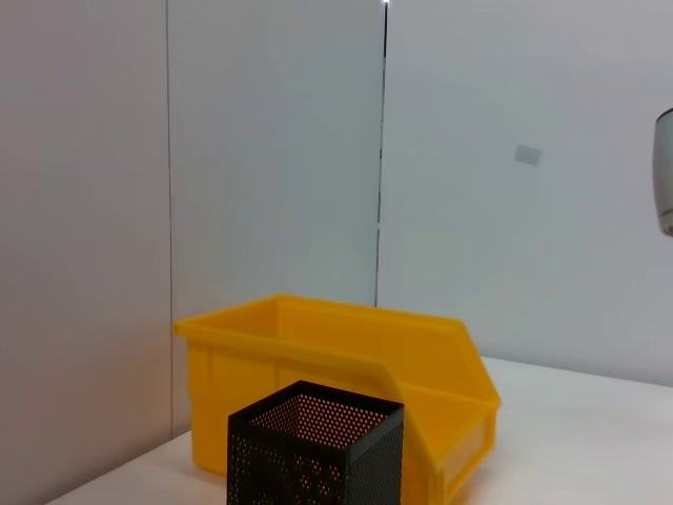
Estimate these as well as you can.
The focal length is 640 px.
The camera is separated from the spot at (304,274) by 74.2 cm.
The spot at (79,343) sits 48.1 cm from the camera.
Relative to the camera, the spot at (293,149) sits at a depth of 69.8 cm.
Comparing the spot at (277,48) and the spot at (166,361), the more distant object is the spot at (277,48).
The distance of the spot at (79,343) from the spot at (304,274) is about 30.7 cm.
